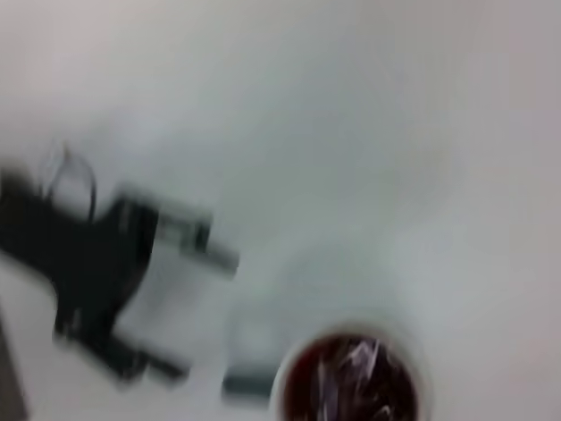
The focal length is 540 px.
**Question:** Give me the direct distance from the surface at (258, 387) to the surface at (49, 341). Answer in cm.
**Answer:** Around 15.9 centimeters

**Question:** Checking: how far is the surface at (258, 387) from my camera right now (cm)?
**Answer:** Around 36.4 centimeters

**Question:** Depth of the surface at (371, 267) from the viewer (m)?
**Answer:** Around 0.373 meters

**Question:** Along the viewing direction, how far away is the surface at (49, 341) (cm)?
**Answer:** Around 40.0 centimeters

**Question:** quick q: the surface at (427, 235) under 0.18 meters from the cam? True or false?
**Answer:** False

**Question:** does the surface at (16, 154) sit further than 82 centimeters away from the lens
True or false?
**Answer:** False

